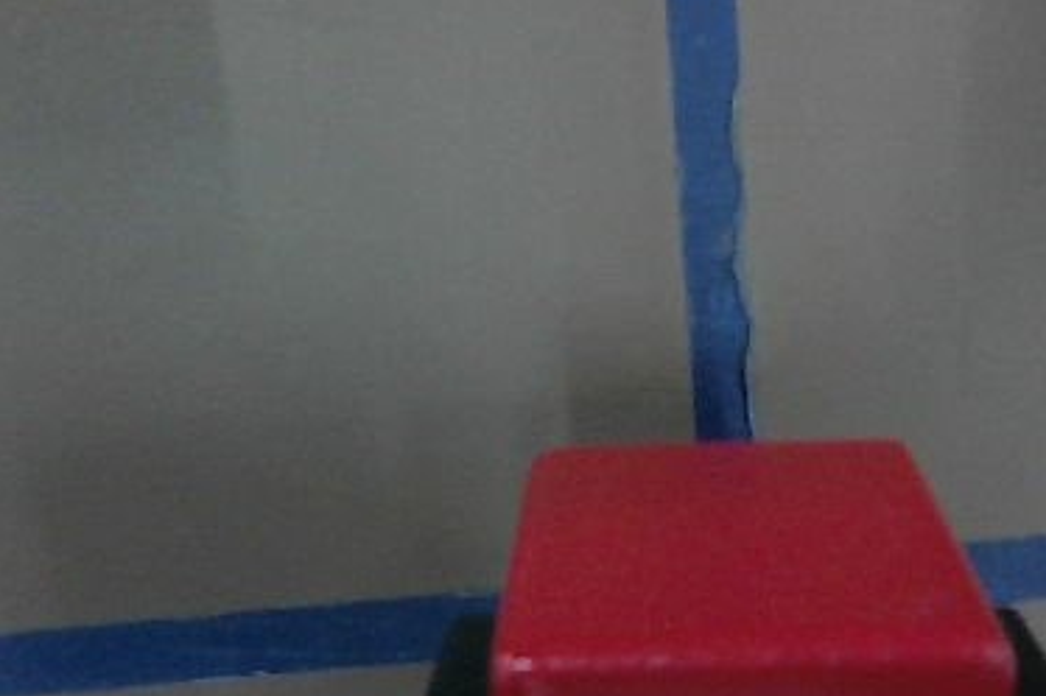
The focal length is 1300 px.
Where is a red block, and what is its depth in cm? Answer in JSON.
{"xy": [753, 672], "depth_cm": 12.0}
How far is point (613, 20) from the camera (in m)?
0.181
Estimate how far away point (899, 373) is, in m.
0.187
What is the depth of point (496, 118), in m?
0.182
